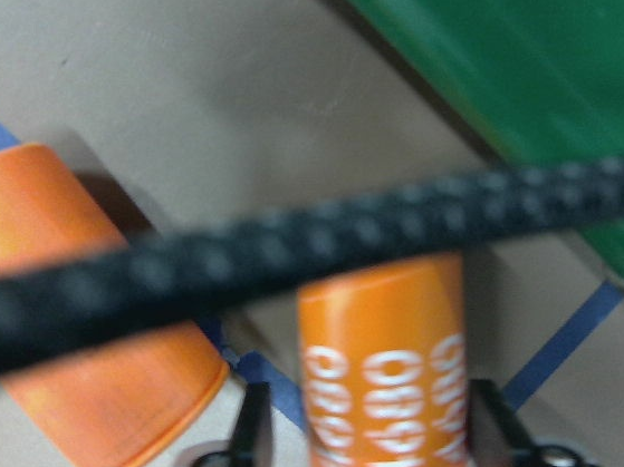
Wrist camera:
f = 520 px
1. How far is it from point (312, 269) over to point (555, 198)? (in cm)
7.3 centimetres
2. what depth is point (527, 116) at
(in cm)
15.6 centimetres
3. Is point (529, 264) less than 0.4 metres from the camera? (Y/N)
Y
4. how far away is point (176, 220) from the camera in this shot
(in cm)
16.7 centimetres
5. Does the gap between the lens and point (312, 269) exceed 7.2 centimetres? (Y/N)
Y
